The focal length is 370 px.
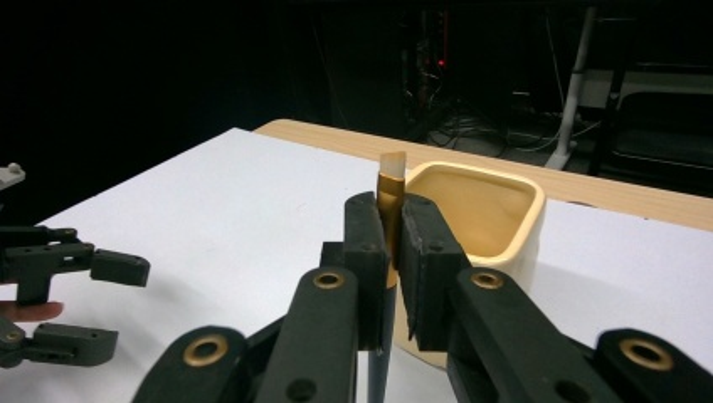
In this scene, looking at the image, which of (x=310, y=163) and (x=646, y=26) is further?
(x=646, y=26)

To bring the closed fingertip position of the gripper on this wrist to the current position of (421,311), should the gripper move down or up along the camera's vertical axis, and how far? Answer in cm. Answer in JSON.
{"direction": "down", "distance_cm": 1.7}

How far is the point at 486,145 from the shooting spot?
1.772m

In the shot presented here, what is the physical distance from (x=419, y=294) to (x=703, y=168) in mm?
1019

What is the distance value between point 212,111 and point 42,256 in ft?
4.363

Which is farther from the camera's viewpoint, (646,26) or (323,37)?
(323,37)

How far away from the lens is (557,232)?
1.086 ft

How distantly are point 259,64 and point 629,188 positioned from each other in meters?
1.530

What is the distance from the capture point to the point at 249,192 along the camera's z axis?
46.5 centimetres

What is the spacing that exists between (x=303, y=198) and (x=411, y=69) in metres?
1.501

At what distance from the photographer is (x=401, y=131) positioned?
1.721m

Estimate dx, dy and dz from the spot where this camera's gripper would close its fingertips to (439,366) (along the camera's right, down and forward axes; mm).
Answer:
(47, 105, 131)

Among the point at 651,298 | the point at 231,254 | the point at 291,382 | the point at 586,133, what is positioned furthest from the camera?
the point at 586,133

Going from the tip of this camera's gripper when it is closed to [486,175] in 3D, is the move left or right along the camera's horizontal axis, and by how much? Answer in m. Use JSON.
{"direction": "right", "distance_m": 0.073}

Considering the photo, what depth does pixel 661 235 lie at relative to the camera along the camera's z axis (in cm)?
30.9

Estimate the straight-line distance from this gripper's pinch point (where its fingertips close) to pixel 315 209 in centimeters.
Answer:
30.9

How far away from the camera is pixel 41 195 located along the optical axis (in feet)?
3.377

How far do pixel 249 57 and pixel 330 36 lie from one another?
1.185 ft

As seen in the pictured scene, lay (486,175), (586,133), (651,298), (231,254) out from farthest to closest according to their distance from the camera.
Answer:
(586,133)
(231,254)
(651,298)
(486,175)

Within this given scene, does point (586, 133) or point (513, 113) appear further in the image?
point (513, 113)

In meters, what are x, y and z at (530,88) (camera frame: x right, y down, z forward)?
(0.839, -0.542, 1.746)

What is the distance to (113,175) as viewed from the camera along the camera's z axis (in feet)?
3.909

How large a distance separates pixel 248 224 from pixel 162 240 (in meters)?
0.096

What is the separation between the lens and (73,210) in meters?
0.480

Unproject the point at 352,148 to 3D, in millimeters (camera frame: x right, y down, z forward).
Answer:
(-5, -82, 572)

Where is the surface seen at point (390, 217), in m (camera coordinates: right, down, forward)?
(0.010, 0.005, 0.107)

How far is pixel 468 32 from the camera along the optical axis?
1794mm
